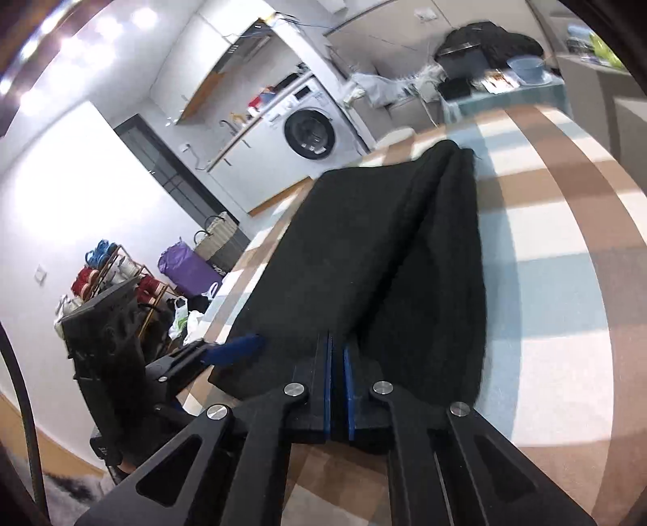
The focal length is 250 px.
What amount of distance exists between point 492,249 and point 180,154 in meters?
3.252

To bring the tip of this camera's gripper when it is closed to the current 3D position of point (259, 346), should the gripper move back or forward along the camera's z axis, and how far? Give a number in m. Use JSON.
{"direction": "forward", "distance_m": 0.085}

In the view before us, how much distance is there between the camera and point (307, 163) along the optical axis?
219.2 centimetres

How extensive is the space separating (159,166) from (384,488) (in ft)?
10.345

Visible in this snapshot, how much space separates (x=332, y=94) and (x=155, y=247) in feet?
5.979

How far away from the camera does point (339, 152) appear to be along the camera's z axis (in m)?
1.991

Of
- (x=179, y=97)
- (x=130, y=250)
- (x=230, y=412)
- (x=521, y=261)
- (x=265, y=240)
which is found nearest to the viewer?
(x=230, y=412)

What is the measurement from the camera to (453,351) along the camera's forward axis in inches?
5.03

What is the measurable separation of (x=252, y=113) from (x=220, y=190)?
1135 millimetres

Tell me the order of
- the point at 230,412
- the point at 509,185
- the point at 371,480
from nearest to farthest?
the point at 230,412, the point at 371,480, the point at 509,185

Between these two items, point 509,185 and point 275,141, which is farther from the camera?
point 275,141

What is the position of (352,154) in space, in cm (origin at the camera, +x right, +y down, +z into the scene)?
(16.2, -109.3, 197.8)

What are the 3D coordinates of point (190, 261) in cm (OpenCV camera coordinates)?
(-97.9, -12.0, 148.7)

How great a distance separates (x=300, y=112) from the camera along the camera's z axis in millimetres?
1716

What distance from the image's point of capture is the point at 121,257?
1.175 metres

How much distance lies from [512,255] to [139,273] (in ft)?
5.930

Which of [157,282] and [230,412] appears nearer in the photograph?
[230,412]

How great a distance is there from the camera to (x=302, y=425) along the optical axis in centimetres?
6.5

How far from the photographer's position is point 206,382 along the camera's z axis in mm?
297

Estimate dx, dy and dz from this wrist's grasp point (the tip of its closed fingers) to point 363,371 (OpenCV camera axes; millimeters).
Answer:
(10, -1, -39)

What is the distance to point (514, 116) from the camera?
282 millimetres

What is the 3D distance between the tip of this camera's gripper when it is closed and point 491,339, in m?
0.098

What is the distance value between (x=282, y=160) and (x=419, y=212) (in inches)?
95.15

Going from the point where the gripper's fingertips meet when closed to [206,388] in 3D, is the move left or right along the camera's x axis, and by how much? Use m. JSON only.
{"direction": "left", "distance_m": 0.179}

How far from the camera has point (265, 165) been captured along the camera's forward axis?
2.362 m

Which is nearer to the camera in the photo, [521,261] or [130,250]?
[521,261]

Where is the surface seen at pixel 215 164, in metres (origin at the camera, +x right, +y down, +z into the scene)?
(-1.437, -1.383, 2.526)
